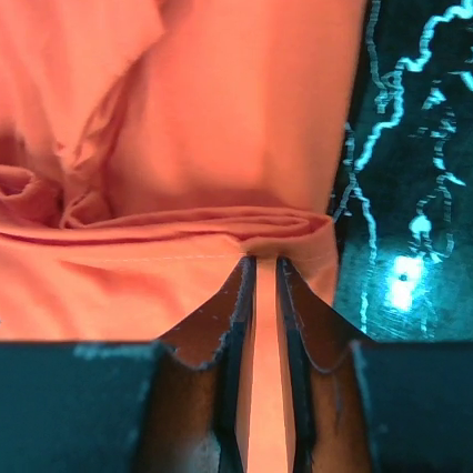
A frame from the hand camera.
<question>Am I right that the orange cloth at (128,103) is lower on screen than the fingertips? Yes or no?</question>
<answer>no</answer>
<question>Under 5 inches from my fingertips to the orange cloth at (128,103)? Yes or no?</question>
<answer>yes</answer>
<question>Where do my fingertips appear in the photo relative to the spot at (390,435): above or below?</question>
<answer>above</answer>
